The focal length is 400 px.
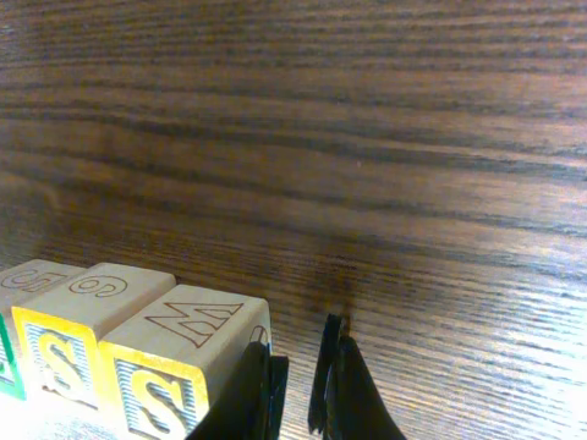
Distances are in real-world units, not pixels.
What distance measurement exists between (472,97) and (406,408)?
0.074 meters

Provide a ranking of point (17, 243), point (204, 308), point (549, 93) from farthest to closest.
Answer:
point (17, 243) > point (204, 308) > point (549, 93)

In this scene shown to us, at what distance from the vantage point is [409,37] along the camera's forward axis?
0.075 metres

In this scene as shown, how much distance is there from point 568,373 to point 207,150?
0.093 meters

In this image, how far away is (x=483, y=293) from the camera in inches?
3.31

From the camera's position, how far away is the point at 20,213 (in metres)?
0.136

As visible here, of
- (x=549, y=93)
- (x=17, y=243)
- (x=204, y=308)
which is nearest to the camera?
(x=549, y=93)

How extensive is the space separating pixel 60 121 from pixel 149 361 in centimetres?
7.9

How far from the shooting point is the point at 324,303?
0.325ft

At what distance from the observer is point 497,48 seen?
0.071 meters

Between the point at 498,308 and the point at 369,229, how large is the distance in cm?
3.1

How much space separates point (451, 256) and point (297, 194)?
36 mm

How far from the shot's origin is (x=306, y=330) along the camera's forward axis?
10.3 cm

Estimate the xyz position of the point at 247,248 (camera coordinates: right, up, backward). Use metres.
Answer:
(-0.012, -0.007, -0.103)

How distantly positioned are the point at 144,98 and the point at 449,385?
0.103m

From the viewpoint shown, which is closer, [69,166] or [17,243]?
[69,166]

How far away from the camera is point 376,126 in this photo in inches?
3.24

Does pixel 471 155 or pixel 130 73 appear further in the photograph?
pixel 130 73

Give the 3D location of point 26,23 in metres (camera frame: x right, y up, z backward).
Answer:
(-0.077, 0.057, -0.110)

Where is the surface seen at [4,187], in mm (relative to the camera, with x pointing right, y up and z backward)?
(-103, 12, -135)

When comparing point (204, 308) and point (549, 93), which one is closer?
point (549, 93)

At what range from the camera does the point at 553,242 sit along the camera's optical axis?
76mm

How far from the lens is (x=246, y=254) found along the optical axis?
4.08 inches
